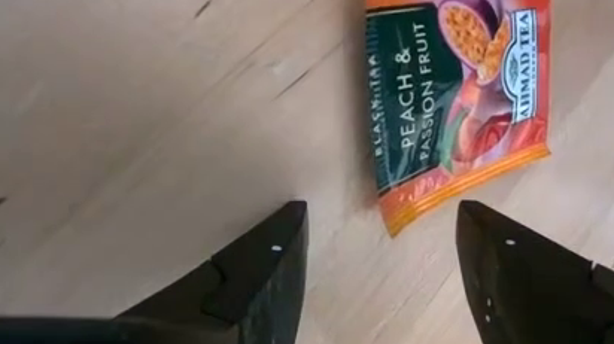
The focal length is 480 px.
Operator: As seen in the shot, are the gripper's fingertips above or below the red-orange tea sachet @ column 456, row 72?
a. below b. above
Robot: a.
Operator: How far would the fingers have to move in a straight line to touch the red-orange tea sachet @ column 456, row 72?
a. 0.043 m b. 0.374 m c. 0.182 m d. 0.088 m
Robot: a.
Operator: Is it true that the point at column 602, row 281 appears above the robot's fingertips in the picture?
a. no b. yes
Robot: a.
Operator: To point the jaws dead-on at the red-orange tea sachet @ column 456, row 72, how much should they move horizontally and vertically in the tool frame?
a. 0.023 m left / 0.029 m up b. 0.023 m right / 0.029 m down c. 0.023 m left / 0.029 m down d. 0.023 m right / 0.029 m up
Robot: d.
